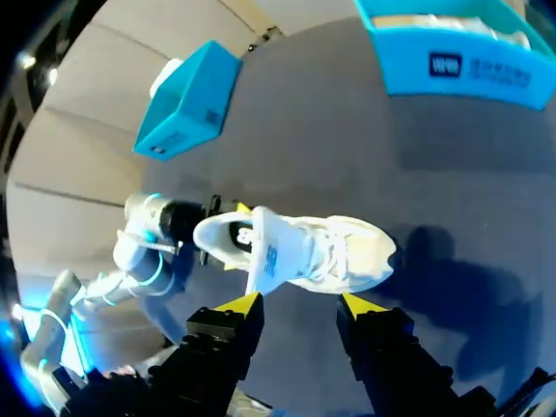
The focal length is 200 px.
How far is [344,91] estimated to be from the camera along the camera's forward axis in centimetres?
32.4

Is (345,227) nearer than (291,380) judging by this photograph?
Yes

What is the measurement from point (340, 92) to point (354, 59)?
0.103m

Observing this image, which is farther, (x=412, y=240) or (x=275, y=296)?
(x=275, y=296)

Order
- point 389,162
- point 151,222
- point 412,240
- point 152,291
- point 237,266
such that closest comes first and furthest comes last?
point 412,240, point 389,162, point 237,266, point 151,222, point 152,291

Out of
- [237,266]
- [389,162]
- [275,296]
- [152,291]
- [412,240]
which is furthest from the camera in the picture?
[152,291]

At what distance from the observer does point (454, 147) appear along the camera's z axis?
0.208 meters

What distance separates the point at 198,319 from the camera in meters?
0.079

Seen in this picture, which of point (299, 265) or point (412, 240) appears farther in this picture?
point (412, 240)

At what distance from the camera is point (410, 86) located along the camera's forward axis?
234 millimetres

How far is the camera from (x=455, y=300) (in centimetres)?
17.8

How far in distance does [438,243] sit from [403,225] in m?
0.059

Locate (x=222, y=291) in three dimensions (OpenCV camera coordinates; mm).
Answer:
(-124, 179, 405)

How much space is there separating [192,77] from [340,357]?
0.668 metres

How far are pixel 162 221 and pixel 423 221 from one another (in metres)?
0.413

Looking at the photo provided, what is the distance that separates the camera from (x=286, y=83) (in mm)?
407

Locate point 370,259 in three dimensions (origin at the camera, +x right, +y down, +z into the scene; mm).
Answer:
(100, 55, 201)

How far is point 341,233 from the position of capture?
21.8 cm

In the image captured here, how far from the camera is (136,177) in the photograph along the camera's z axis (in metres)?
1.448

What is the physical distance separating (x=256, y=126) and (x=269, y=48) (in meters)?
0.312

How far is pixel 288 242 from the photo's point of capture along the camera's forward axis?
194 millimetres

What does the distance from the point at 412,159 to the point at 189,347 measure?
32.4 cm

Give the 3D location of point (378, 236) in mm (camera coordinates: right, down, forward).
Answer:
(114, 32, 210)
